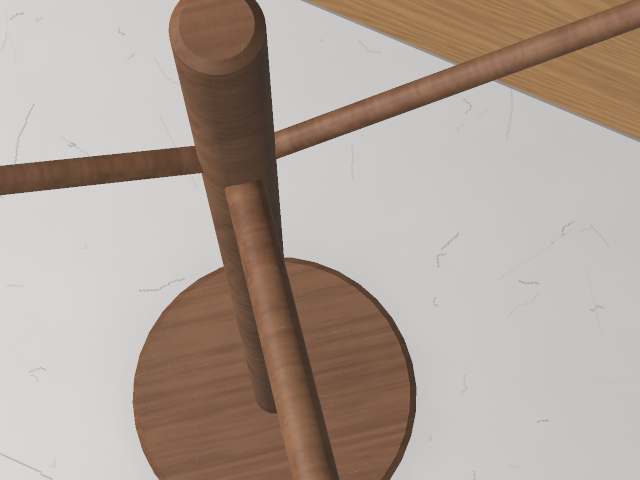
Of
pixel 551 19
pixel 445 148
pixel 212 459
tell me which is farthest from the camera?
pixel 551 19

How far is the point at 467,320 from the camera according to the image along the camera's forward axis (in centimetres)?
73.8

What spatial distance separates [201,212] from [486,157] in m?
0.136

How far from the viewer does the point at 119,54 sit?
768mm

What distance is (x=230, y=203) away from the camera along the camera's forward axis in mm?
358

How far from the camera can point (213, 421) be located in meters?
0.712

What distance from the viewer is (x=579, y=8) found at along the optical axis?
162.6 centimetres

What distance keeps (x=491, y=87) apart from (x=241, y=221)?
1.406 ft

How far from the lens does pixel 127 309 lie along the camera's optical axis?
0.738 m

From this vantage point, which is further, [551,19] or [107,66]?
[551,19]

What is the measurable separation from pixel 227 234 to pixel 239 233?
0.053 meters

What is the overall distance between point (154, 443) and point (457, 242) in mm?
166

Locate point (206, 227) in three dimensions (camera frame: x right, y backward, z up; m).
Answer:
(-0.052, -0.748, 0.006)

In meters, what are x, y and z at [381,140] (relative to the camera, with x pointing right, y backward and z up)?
(0.029, -0.758, 0.047)

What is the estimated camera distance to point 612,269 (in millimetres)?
744

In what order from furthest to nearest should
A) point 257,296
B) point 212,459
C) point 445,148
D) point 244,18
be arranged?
point 445,148 > point 212,459 > point 257,296 > point 244,18

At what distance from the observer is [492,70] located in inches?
13.61

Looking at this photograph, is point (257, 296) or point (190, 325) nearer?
point (257, 296)

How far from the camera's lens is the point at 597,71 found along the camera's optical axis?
63.38 inches

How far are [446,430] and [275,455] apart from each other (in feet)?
0.258

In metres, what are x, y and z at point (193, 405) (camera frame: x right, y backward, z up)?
(-0.056, -0.714, -0.073)

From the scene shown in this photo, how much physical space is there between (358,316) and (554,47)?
39.1 cm
